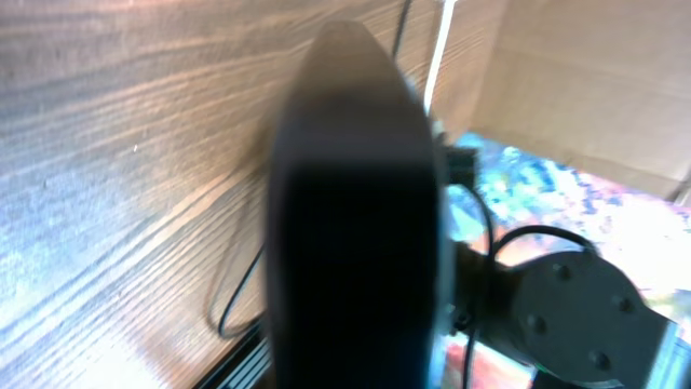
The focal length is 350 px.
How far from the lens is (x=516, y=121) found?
0.817m

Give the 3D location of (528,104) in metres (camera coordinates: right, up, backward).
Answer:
(0.408, 0.204, -0.782)

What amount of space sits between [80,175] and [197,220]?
0.279 feet

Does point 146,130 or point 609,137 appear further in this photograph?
point 609,137

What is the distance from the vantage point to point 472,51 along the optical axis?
2.097 ft

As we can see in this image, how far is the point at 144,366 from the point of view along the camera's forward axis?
262 mm

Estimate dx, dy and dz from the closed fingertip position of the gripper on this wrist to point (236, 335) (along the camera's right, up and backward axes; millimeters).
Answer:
(-111, -109, -261)

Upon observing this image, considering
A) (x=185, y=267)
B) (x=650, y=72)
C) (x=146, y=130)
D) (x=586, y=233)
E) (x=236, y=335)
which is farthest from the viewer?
(x=586, y=233)

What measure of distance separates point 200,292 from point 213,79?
0.550 feet

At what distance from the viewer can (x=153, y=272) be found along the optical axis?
9.23 inches

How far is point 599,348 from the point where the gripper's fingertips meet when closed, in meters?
0.132

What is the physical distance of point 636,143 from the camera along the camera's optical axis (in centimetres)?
70.0

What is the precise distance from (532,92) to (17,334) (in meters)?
0.876

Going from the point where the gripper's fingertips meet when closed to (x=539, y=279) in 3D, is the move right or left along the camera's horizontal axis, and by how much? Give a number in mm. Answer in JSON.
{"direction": "right", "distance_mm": 93}

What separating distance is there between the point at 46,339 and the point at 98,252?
5.4 centimetres

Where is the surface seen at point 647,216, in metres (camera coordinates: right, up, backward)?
(0.661, -0.047, -0.763)

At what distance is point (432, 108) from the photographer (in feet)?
1.888

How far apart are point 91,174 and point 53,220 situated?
0.091ft

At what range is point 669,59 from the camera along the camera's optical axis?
2.006ft

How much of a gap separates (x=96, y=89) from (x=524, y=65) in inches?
31.57

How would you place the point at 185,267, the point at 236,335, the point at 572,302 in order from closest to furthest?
the point at 572,302, the point at 185,267, the point at 236,335

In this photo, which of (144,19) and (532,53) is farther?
(532,53)

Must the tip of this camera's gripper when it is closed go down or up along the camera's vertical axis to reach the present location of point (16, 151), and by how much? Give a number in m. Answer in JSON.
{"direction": "up", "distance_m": 0.052}

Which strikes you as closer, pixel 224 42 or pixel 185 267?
pixel 224 42

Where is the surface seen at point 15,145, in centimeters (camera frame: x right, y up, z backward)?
(-13.9, 2.1, -14.6)

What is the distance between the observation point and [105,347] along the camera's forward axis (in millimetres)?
226

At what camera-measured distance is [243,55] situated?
8.79 inches
